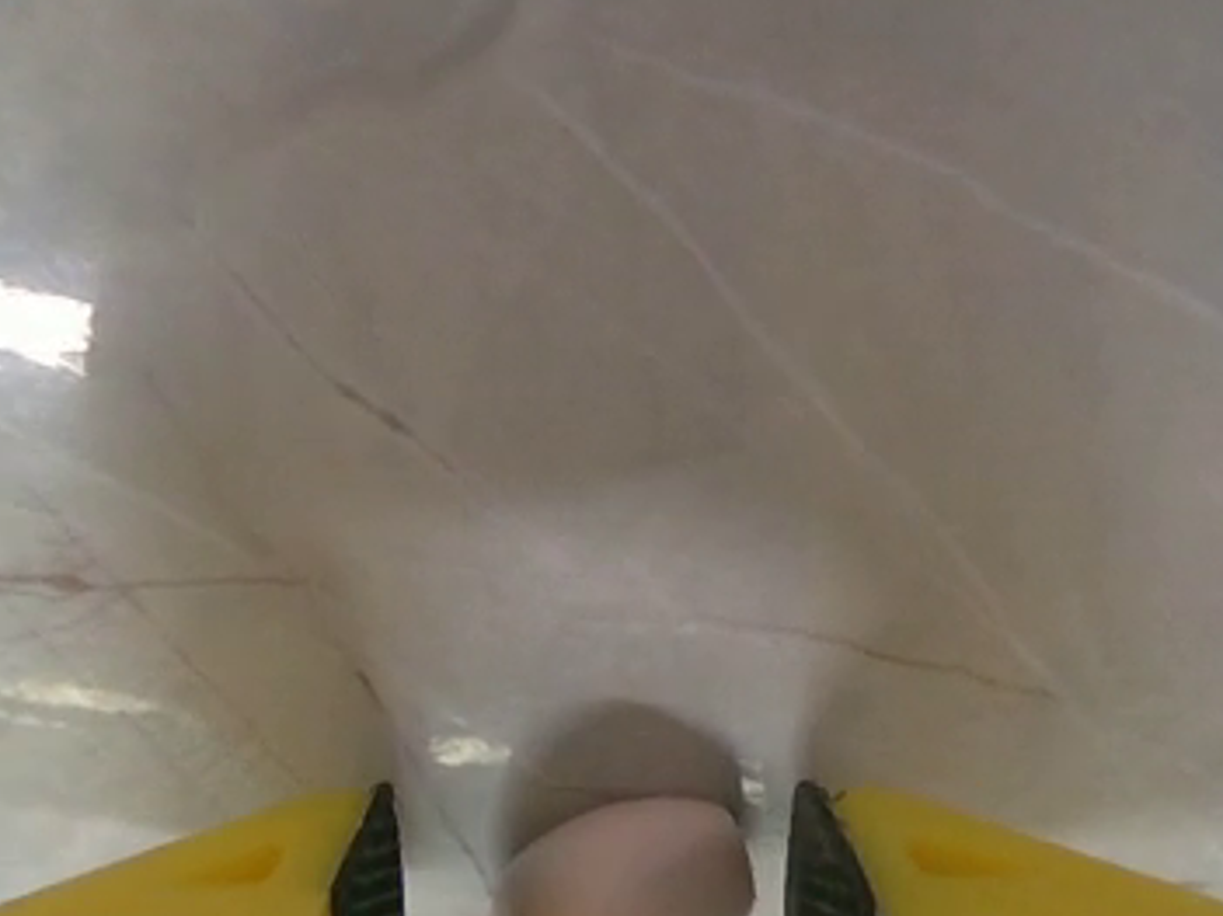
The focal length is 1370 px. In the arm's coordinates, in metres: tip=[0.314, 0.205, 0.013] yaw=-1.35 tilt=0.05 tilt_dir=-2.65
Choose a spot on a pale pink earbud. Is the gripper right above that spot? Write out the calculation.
Pale pink earbud: pixel (625, 900)
Going straight down, the gripper lands at: (590, 862)
Error right in the picture ≈ 0.002 m
Error up in the picture ≈ 0.002 m
Picture right, in the arm's axes = (cos(yaw), sin(yaw)) = (cos(-1.35), sin(-1.35)) = (0.219, -0.976)
Picture up, in the arm's axes = (-sin(yaw), cos(yaw)) = (0.976, 0.219)
Move = error right × picture right + error up × picture up = 0.002 × (0.219, -0.976) + 0.002 × (0.976, 0.219) = (0.002, -0.002) m
New position = tip + move = (0.314, 0.205) + (0.002, -0.002) = (0.316, 0.203) m
Distance to move = √(0.002² + (-0.002)²) = 0.003 m
Lined up (within 0.02 m)? 0.003 < 0.02, so yes
